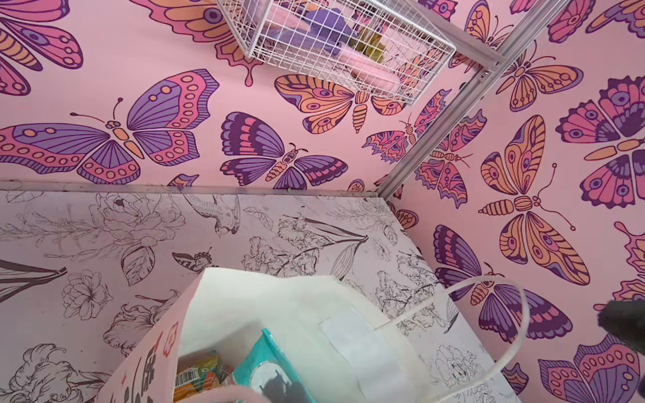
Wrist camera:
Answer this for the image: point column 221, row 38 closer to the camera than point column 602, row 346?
yes
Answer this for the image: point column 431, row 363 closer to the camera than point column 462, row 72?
yes
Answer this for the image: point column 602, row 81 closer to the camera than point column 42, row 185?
no
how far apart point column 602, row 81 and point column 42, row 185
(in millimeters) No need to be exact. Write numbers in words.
nine hundred ninety-one millimetres
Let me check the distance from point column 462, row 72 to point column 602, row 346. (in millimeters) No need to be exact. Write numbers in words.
five hundred eighty-nine millimetres
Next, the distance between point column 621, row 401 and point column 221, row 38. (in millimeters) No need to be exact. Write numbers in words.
nine hundred sixteen millimetres
